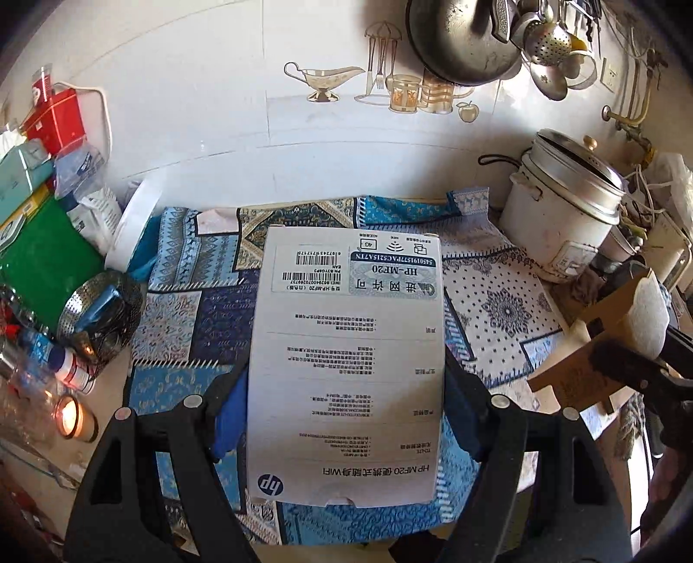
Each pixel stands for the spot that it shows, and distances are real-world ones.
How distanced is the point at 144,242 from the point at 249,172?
0.238 meters

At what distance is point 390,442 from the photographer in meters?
0.085

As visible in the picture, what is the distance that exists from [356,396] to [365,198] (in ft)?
1.495

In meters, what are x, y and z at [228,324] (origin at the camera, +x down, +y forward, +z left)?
(0.064, 0.358, 0.173)

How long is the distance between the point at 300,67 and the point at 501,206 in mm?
526

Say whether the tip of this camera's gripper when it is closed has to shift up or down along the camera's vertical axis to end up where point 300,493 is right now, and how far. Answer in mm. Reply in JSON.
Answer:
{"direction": "down", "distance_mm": 44}

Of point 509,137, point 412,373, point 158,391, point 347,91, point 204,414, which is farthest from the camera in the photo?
point 509,137

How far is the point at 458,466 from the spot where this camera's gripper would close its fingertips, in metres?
0.251

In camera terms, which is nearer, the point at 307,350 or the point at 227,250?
the point at 307,350

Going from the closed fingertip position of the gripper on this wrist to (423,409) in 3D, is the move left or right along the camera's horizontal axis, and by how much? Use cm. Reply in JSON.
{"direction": "right", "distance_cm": 2.8}

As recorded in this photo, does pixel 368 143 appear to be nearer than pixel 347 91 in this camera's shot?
No

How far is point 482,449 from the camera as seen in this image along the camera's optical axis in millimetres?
58

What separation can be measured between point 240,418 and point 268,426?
0.035ft

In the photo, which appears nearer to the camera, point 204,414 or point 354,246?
point 204,414

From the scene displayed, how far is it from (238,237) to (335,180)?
0.695ft

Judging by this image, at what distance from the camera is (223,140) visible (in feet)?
1.223

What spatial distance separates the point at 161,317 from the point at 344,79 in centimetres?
47.5

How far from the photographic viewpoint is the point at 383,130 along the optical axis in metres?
0.409

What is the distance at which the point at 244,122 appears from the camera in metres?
0.359

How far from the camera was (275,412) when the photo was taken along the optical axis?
0.282ft

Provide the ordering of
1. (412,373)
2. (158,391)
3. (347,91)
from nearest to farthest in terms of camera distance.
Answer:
(412,373) < (158,391) < (347,91)

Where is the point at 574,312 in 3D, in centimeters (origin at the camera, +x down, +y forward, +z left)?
(6.1, 37.5, -43.3)

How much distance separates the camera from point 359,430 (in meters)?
0.086

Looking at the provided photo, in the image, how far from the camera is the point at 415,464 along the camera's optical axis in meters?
0.081

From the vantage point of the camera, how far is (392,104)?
0.373 metres

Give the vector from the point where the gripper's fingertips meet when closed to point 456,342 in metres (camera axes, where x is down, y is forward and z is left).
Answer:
(0.054, 0.224, -0.155)

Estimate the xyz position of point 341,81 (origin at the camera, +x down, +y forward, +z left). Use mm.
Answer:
(-310, 335, 11)
